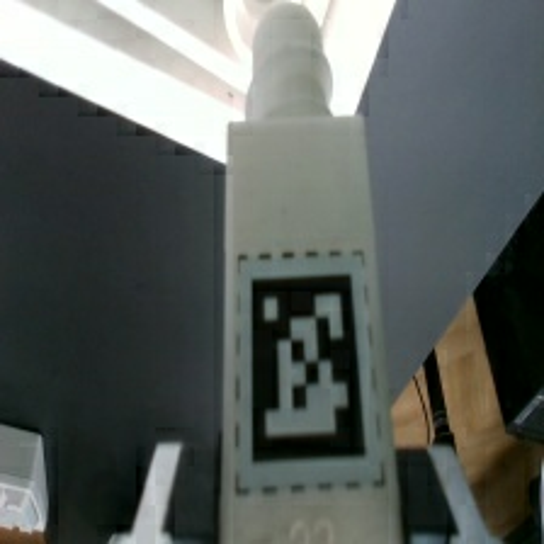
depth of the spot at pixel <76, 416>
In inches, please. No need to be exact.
15
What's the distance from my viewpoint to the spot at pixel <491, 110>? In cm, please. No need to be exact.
23
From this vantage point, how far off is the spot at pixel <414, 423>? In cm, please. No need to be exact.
153
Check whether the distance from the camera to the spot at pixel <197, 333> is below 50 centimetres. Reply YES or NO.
YES
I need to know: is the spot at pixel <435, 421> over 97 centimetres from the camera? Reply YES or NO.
NO
